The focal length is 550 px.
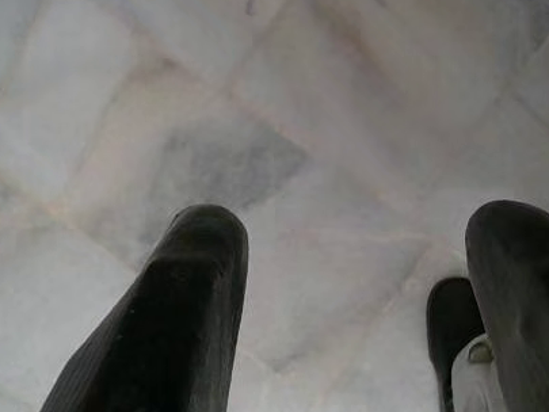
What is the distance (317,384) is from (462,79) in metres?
0.403

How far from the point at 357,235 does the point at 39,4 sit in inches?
20.15

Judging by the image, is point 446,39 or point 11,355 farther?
point 11,355

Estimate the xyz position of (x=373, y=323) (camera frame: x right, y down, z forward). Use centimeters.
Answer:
(11.6, 13.9, 64.6)

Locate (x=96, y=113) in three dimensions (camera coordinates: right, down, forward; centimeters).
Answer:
(-22.7, -11.9, 72.6)

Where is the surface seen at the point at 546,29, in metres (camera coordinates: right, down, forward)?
(0.319, -0.208, 0.620)

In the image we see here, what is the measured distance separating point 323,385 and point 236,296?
603 millimetres

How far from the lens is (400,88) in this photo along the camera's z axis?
0.652m

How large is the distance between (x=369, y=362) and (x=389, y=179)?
218 millimetres

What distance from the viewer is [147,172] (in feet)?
2.331

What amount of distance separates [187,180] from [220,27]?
7.72 inches

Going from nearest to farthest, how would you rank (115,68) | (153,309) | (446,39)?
(153,309) < (446,39) < (115,68)

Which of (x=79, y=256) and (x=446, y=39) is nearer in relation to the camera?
(x=446, y=39)

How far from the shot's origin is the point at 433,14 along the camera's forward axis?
2.121 feet

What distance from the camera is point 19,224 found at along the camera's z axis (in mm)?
744

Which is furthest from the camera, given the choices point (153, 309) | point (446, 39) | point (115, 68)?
point (115, 68)

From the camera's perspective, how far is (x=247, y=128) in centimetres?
68.7

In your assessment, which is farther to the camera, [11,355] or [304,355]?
[11,355]

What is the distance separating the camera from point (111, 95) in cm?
72.3

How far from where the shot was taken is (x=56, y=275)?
73.2 cm

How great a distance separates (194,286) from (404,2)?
658mm

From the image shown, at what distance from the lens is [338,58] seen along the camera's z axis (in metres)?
0.667

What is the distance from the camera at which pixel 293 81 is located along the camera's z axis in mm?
677
